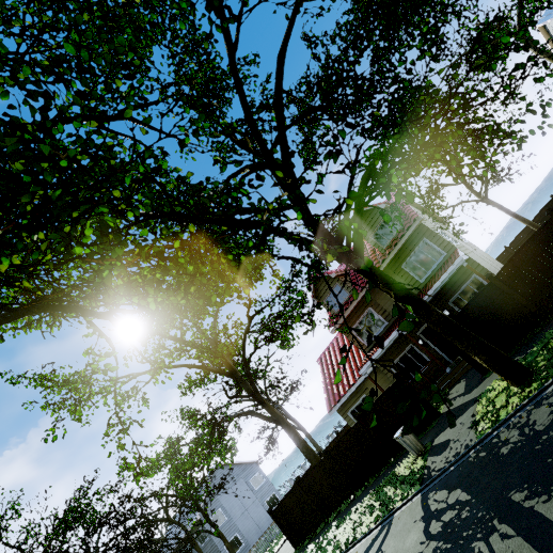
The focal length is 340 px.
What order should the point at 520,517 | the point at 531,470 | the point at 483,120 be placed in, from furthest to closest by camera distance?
the point at 483,120
the point at 531,470
the point at 520,517

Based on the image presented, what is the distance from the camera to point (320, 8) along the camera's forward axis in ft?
39.3

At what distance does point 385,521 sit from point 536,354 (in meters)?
6.53

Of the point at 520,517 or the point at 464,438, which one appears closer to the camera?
the point at 520,517

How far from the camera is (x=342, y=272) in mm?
21247

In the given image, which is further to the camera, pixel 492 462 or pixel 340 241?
pixel 340 241

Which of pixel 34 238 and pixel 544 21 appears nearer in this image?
pixel 34 238

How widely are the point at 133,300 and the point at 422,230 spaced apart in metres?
15.4

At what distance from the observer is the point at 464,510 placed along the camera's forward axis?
6.65 meters

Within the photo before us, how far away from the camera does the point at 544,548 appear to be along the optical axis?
425cm

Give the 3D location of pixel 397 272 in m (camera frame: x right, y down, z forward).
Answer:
(6.77, -0.26, 18.54)

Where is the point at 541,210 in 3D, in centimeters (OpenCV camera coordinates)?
(2194, -547, 2665)

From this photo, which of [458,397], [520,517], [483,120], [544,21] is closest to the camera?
[520,517]

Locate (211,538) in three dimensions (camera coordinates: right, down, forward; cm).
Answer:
(-655, 2724, 3751)

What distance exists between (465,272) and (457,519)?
496 inches

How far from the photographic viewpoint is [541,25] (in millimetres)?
19054

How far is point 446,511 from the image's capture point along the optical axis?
7.28 m

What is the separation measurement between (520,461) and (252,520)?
42.9m

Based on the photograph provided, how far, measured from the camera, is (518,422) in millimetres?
7533

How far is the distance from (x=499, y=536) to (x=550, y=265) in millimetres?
9090

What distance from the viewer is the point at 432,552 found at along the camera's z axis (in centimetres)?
653

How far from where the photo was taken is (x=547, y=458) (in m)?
5.57

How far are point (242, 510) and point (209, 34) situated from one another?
4689cm
